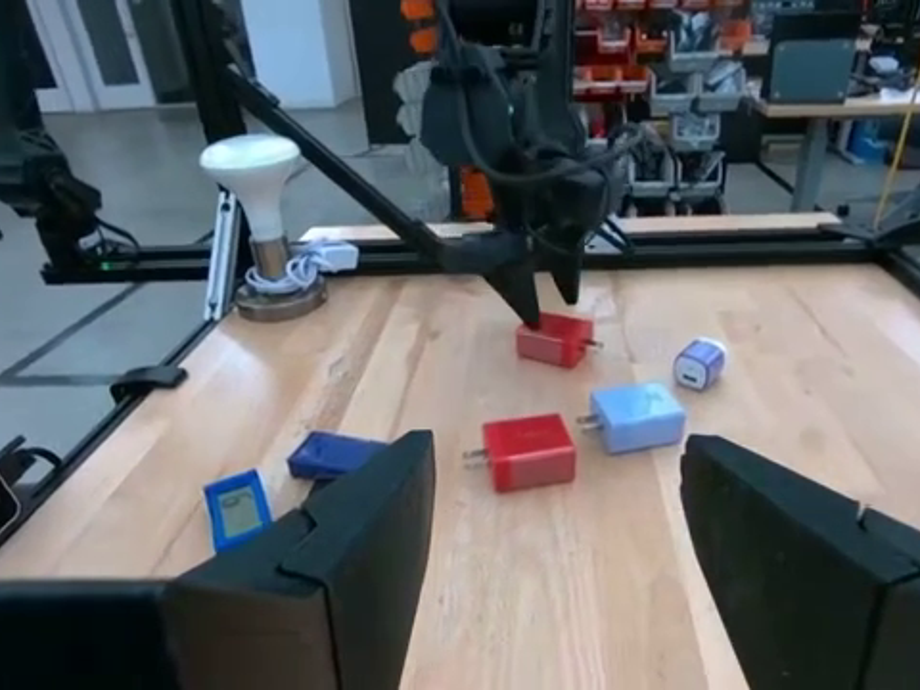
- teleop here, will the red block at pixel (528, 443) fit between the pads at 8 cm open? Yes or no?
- Yes.
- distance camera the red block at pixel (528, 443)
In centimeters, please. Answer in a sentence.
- The distance from the camera to the red block at pixel (528, 443) is 40.9 cm.
